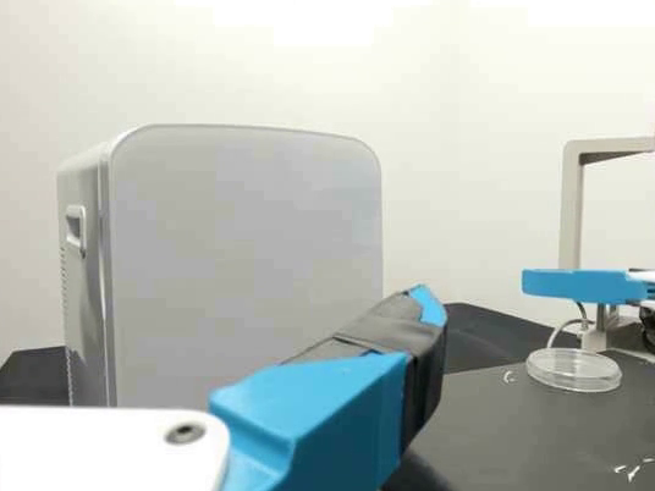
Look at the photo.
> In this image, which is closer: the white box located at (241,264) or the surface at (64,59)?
The white box located at (241,264)
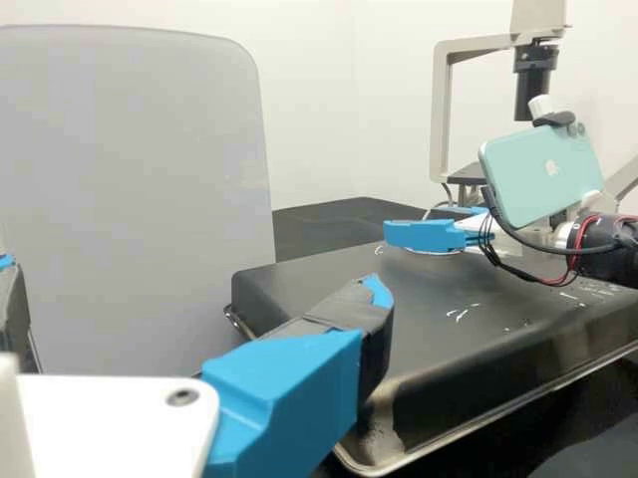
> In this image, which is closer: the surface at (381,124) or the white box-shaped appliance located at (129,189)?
The white box-shaped appliance located at (129,189)
